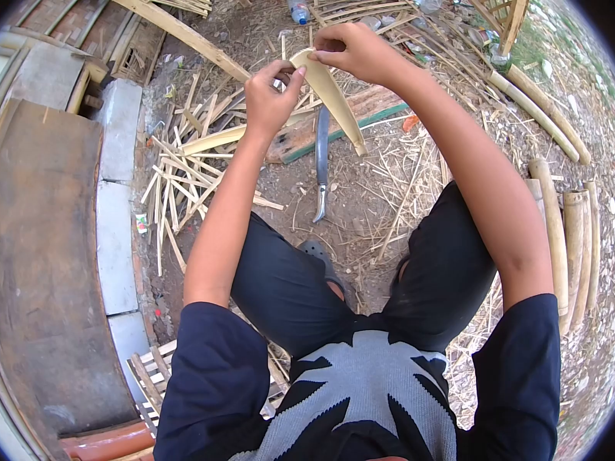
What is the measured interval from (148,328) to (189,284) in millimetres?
950

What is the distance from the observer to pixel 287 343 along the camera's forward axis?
43.4cm

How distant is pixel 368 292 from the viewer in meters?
0.715

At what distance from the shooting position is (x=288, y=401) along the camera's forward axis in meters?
0.241

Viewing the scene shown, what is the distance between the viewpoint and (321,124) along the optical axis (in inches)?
28.56

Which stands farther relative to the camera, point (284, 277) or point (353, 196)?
point (353, 196)

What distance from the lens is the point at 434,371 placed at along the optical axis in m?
0.304

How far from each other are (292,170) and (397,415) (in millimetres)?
777

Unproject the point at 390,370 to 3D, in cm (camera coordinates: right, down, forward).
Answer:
(11.4, 18.8, 26.4)

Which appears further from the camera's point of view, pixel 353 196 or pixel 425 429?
pixel 353 196

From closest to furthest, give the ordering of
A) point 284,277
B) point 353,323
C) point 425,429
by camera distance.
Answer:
point 425,429
point 284,277
point 353,323

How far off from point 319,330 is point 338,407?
211mm

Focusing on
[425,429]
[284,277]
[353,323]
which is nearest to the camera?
[425,429]

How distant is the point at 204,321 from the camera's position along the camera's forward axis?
0.251 meters

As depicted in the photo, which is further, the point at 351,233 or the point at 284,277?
the point at 351,233

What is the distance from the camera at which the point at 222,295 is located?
301 mm

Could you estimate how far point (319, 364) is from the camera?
1.178ft

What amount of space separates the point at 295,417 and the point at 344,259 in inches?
22.50

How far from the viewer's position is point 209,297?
0.918 ft

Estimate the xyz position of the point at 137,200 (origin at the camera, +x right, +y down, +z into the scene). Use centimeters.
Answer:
(-83.7, -15.5, 94.2)

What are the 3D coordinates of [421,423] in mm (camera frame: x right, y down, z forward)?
(130, 210, 172)

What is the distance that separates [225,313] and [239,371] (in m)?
0.087

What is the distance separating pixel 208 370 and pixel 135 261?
1004 millimetres
